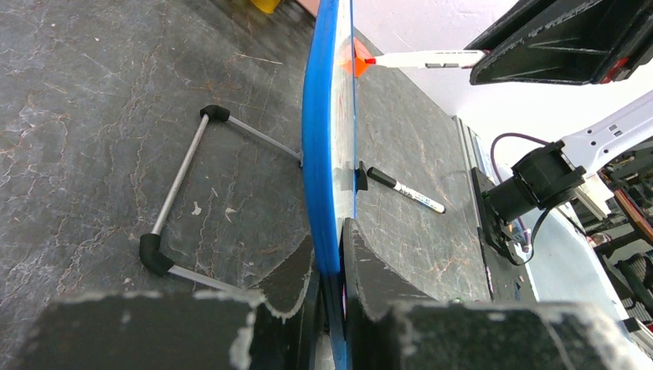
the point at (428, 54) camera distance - 0.216 m.
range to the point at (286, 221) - 0.295 m.
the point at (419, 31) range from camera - 0.750 m.
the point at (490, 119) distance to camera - 0.850 m.
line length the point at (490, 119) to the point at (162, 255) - 0.826 m.
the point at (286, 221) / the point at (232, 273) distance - 0.070 m.
